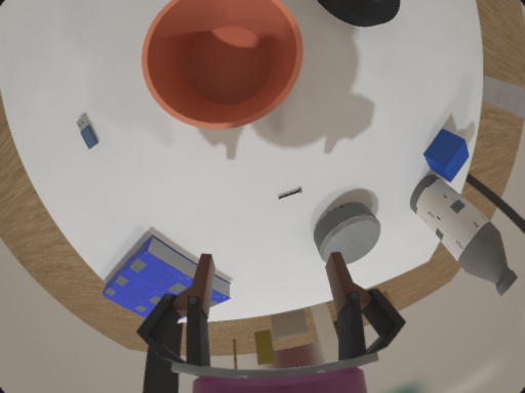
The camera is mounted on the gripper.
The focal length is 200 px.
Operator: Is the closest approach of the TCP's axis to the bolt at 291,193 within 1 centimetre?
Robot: no
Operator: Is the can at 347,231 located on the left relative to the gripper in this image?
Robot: no
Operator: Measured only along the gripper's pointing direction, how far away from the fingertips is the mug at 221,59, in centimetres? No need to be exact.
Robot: 9 centimetres
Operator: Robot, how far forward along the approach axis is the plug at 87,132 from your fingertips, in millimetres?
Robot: 72 millimetres
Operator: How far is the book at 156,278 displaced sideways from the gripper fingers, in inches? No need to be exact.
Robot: left 6 inches
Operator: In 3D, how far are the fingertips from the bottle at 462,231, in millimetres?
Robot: 225 millimetres
